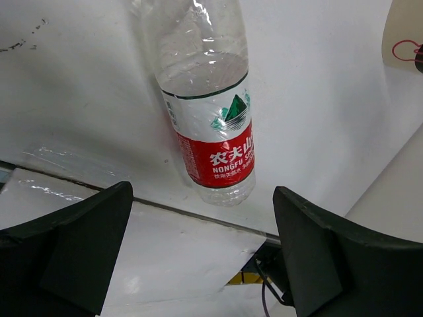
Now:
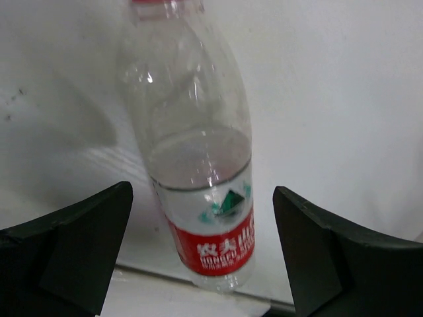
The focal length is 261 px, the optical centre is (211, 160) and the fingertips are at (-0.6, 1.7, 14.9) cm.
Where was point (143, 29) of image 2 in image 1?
out of view
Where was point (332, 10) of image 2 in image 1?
out of view
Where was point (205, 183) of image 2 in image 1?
[214, 90]
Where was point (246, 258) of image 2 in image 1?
[250, 169]
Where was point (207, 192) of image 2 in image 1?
[217, 98]
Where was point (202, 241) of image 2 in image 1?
[214, 150]
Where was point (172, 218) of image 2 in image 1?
[186, 132]
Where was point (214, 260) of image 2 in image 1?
[225, 168]
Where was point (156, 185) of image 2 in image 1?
[171, 99]
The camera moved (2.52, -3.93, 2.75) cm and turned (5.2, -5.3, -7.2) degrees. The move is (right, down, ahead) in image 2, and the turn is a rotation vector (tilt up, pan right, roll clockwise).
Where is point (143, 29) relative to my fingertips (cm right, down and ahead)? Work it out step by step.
In image 1: out of view, so can't triangulate
Estimated depth: about 13.6 cm
Right of the camera = (x - centre x) * depth / focal length = (143 - 211) * 13.6 / 261 = -3.5 cm
Down from the camera = (y - centre y) * depth / focal length = (29 - 160) * 13.6 / 261 = -6.8 cm
From the fingertips = (right, down, depth) - fingertips = (-3.5, -6.8, 13.6) - (-0.6, 1.7, 14.9) = (-2.9, -8.5, -1.3) cm
Would the fingertips close on that exact spot? no
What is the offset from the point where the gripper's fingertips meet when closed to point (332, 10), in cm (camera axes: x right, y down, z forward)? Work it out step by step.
In image 1: out of view, so can't triangulate
Estimated depth: about 18.5 cm
Right of the camera: about 8.7 cm
Down from the camera: about -10.8 cm
From the fingertips = (right, down, depth) - fingertips = (8.7, -10.8, 18.5) - (-0.6, 1.7, 14.9) = (9.3, -12.5, 3.6) cm
Would the fingertips close on that exact spot? no
